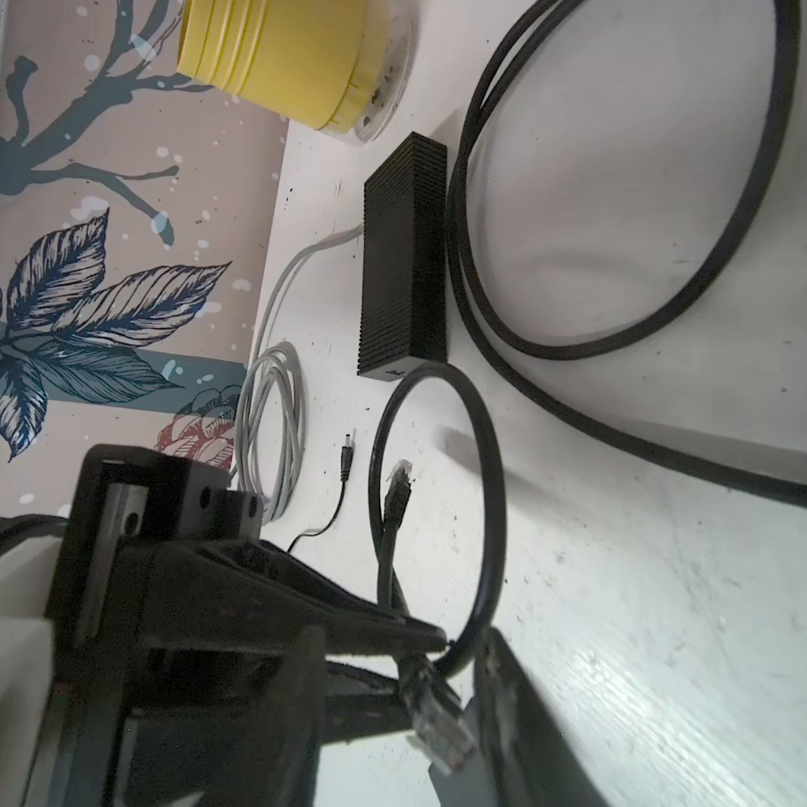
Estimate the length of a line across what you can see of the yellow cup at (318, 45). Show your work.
True size ~ 15.8 cm
Endpoints: (183, 15), (404, 65)
Apparent size = sqrt((404 - 183)**2 + (65 - 15)**2) = 227 px
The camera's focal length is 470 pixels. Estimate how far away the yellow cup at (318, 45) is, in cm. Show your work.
Distance = focal length * true size / apparent size = 470 * 15.8 / 227 = 32.7 cm
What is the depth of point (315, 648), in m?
0.086
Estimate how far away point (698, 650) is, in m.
0.155
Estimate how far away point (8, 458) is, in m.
0.621
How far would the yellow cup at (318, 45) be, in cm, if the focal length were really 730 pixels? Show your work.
Distance = focal length * true size / apparent size = 730 * 15.8 / 227 = 50.8 cm
